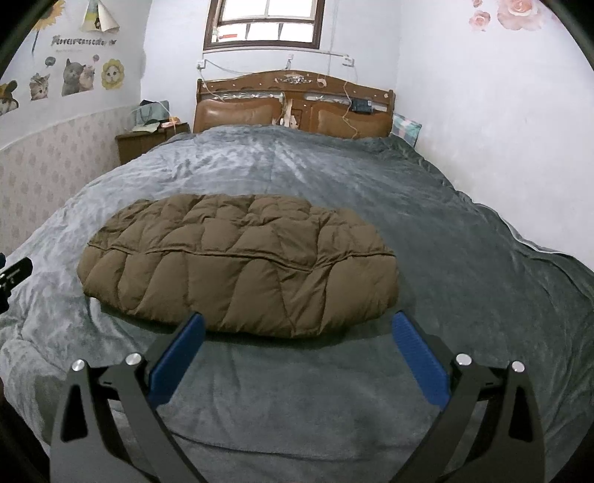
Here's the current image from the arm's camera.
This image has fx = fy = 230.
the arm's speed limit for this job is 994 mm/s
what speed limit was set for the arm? 994 mm/s
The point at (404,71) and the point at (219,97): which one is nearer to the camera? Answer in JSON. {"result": "point at (404,71)"}
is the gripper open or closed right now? it's open, with the two jaws apart.
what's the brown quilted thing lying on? the grey bed cover
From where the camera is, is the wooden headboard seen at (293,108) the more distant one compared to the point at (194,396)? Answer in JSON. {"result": true}
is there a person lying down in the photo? no, nobody's there
